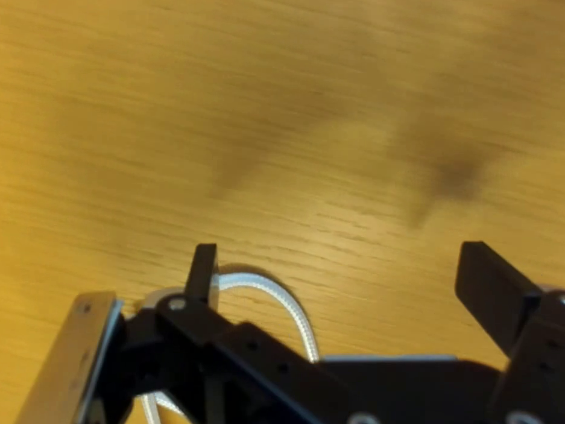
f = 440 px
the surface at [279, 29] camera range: 17.7 centimeters.
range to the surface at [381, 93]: 18.3 centimeters.
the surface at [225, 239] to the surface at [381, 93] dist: 9.2 centimeters.
